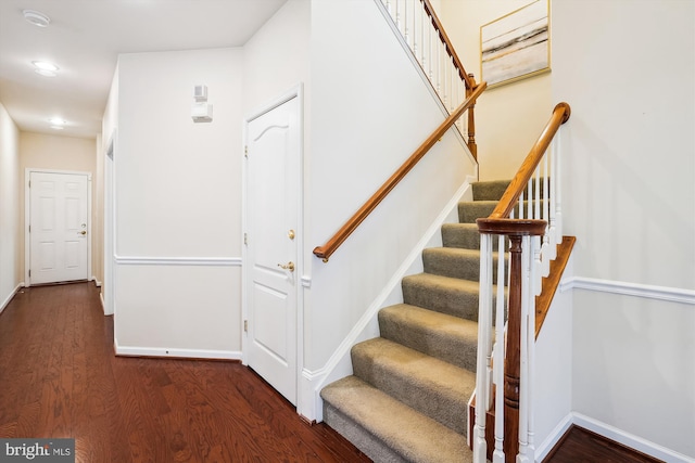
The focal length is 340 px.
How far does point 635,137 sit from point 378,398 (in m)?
1.86

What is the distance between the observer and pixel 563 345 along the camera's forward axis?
1.81m

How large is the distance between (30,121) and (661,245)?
282 inches

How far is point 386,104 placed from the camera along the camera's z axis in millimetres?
2352

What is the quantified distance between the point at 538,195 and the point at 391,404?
1.30 meters

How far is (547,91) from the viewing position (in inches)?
132

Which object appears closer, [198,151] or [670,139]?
[670,139]

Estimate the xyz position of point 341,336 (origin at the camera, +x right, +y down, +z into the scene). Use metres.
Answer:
(-0.04, 0.64, 2.10)

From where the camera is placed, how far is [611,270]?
1.78 meters

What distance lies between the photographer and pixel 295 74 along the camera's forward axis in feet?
6.84

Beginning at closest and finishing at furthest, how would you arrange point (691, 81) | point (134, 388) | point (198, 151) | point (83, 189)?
1. point (691, 81)
2. point (134, 388)
3. point (198, 151)
4. point (83, 189)

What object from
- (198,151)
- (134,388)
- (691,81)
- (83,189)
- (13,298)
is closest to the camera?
(691,81)

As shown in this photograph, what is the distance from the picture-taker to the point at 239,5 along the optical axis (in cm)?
227

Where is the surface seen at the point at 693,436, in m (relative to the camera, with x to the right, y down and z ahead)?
(1.56, 0.93, 1.56)

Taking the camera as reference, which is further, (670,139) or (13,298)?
(13,298)

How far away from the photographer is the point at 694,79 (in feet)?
5.02

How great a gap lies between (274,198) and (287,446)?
145 cm

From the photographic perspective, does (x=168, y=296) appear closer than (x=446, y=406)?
No

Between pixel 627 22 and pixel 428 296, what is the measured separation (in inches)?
70.4

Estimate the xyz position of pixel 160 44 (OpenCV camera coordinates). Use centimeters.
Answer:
(-152, -152, 280)

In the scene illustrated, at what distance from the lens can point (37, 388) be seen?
7.72 feet

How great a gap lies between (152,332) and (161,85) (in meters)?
2.11

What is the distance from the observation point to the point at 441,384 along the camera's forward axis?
1.65 metres
